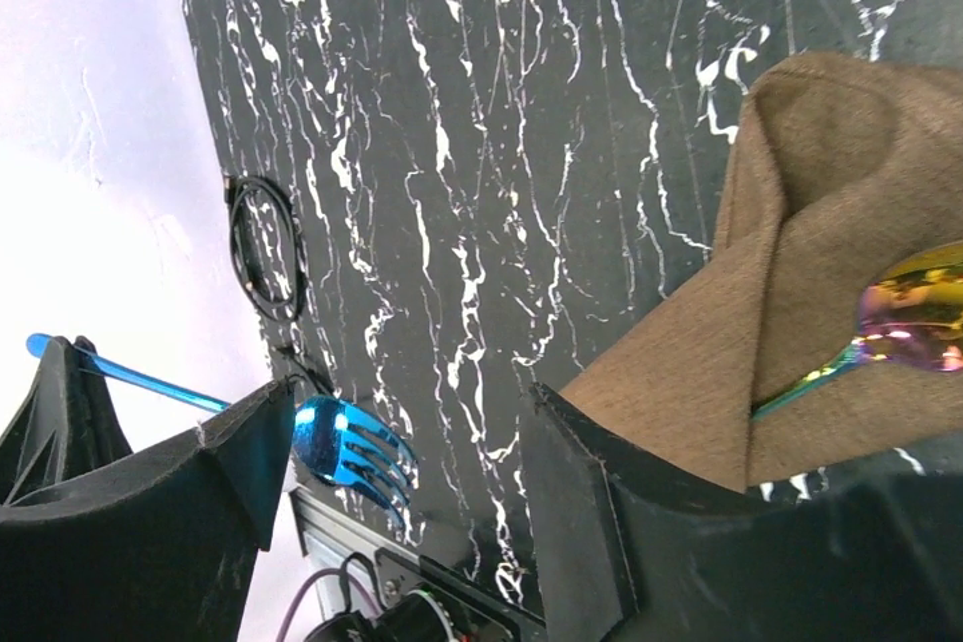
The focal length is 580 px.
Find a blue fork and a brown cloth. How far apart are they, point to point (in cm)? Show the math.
Blue fork: pixel (339, 454), depth ≈ 16.6 cm
Brown cloth: pixel (863, 183), depth ≈ 18.1 cm
Difference across the image ≈ 18.2 cm
Depth difference = 18.1 - 16.6 = 1.5 cm
Distance = √(difference across the image² + depth difference²) = √(18.2² + 1.5²) = 18.3 cm
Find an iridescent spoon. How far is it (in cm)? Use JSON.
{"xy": [930, 304], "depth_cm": 18.3}
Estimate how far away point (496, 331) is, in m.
0.383
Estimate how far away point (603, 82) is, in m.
0.280
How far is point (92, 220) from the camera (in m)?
0.595
